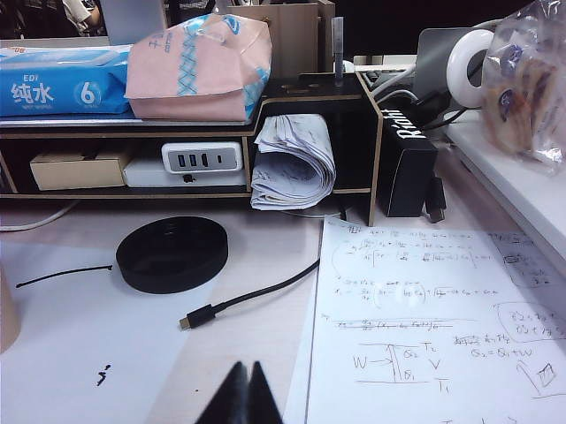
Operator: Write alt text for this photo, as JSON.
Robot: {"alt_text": "A cluttered desk with sheets of handwritten notes, a cable and a small wooden-edged shelf holding various packs and a rolled bundle of papers."}
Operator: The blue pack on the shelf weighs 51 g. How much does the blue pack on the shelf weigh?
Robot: 51 g
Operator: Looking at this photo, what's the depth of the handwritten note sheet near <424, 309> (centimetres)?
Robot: 31.7
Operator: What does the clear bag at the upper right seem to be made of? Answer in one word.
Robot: Plastic
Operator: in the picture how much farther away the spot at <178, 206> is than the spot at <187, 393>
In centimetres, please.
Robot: 21.5
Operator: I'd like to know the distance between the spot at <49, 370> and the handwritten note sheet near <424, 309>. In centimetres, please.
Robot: 27.6
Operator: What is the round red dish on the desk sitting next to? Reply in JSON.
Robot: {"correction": "The round dish is black, not red.", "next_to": "a black cable"}
